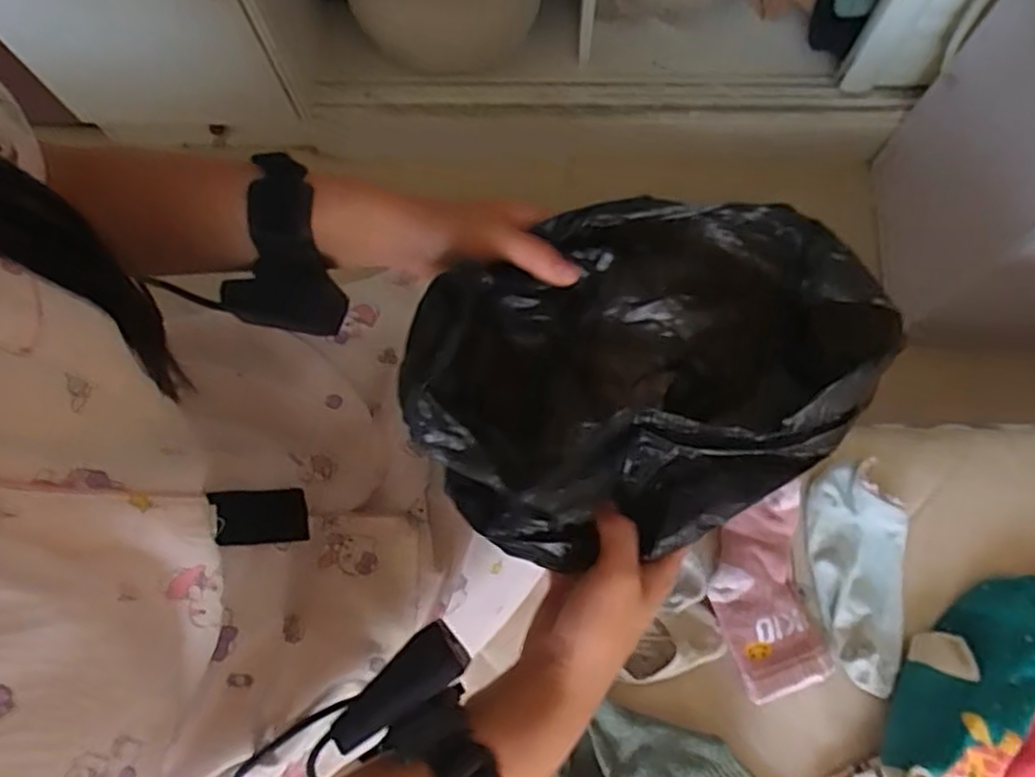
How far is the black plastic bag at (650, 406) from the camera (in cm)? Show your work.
Edges: (403, 354), (898, 354)
Real size: about 25.4 cm
Size in the image = 898 - 403 = 495 px
Focal length: about 710 px
Depth = focal length * real size / size in the image = 710 * 25.4 / 495 = 36.4 cm
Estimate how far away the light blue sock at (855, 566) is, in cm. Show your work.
Edges: (862, 463), (853, 684)
Real size: about 17.2 cm
Size in the image = sqrt((862 - 853)^2 + (684 - 463)^2) = 221 px
Depth = focal length * real size / size in the image = 710 * 17.2 / 221 = 55.3 cm
